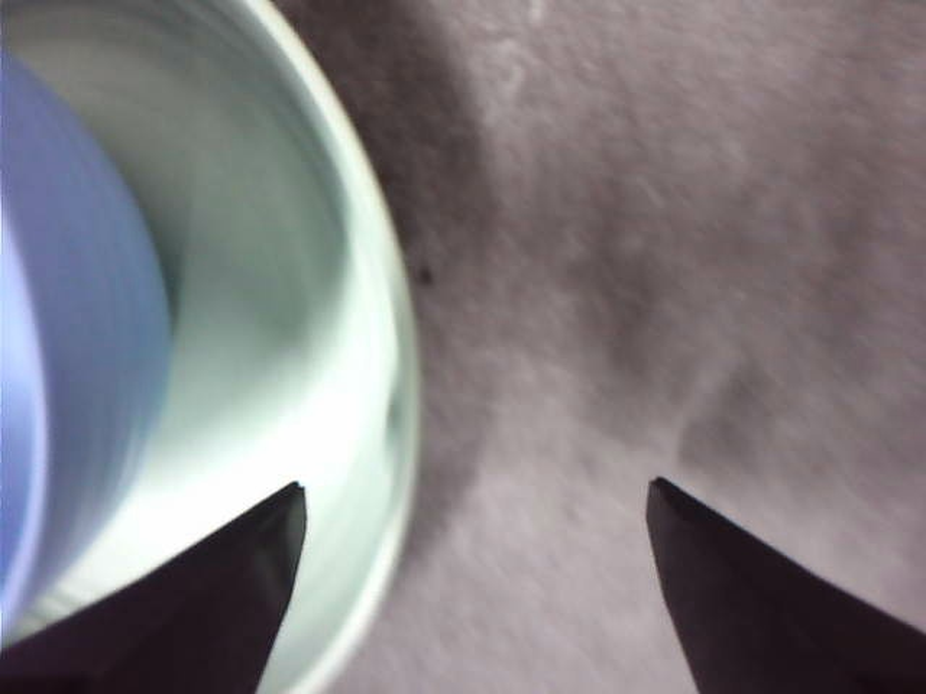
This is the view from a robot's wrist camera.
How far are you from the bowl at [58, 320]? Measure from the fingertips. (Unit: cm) 7.7
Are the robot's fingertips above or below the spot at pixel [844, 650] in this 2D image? above
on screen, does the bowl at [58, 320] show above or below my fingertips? above
